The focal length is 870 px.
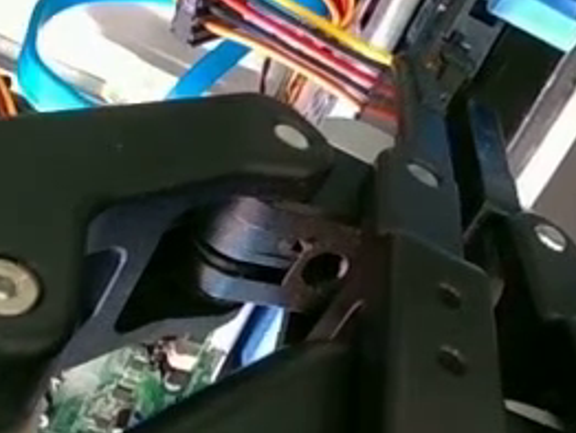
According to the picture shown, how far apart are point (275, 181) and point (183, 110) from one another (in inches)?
0.56

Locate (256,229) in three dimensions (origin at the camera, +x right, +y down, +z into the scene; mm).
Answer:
(-4, 2, 111)

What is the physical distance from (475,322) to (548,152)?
8.2 centimetres

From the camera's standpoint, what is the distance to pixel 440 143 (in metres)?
0.132

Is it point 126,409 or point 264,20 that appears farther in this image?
point 126,409

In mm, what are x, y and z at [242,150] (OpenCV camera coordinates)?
(-5, -8, 106)

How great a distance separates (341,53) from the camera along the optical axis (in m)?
0.156

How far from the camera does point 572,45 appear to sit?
14.8 centimetres

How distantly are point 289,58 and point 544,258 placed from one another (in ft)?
0.206

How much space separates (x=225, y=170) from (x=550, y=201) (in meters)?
0.219

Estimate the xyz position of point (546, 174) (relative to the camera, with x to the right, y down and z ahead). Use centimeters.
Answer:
(5.1, -0.8, 16.7)

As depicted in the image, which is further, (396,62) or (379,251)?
(396,62)

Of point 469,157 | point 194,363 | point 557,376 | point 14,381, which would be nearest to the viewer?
point 14,381

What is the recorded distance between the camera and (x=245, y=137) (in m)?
0.109

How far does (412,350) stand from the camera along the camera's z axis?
8.4 cm

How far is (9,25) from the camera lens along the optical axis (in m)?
0.315

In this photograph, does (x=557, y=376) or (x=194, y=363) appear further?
(x=194, y=363)

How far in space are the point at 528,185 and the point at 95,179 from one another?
0.102 meters

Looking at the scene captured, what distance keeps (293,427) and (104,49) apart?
0.257 meters

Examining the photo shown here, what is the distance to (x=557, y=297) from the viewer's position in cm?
11.3

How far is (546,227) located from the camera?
0.130 metres

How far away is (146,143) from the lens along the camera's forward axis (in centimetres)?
9.9

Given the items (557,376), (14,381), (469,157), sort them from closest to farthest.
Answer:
(14,381)
(557,376)
(469,157)
